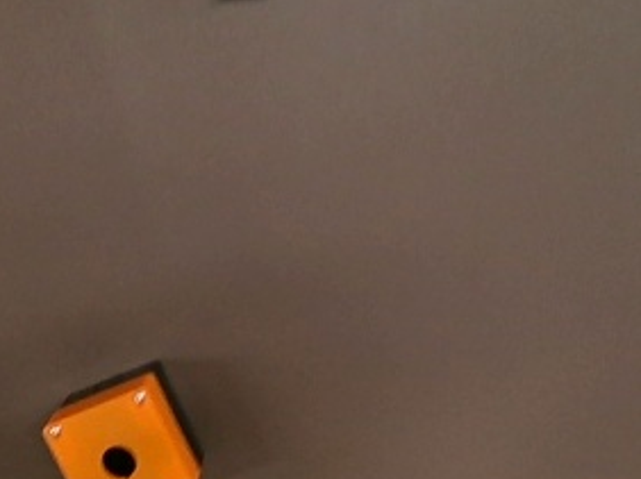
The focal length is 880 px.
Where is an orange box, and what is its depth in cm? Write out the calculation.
Pixel: (123, 446)
Opposite edges: (66, 478), (183, 423)
Apparent span = √((183 − 66)² + (478 − 423)²) = 129 px
True span ≈ 8.2 cm
Depth = focal length × true span ÷ apparent span = 880 × 8.2 ÷ 129 = 55.9 cm
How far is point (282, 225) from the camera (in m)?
0.565
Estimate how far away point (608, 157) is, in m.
0.539
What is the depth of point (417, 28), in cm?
52.5
